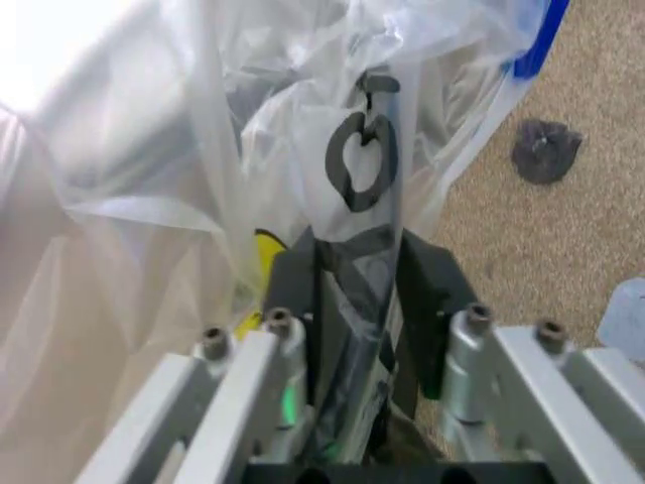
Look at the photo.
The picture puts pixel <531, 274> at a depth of 31.6 cm.
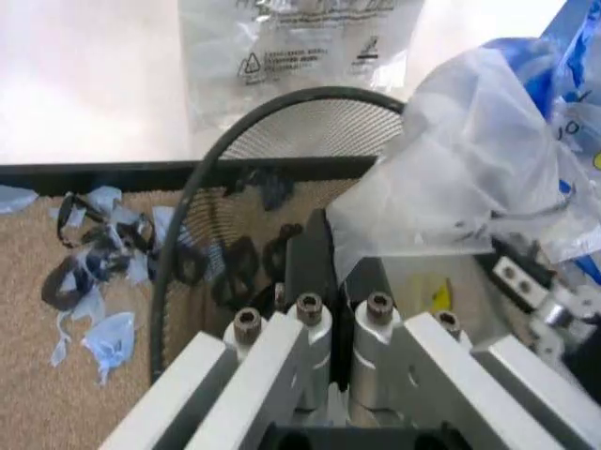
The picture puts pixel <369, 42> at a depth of 41.3 cm.
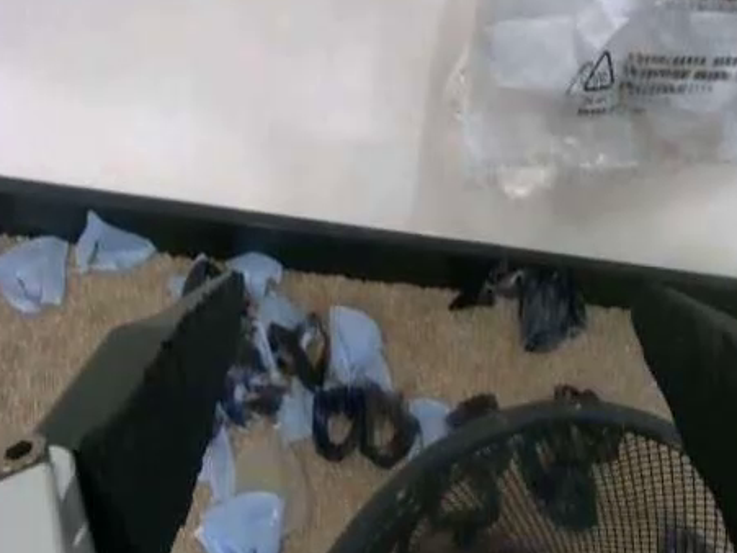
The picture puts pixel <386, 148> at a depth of 41.1 cm.
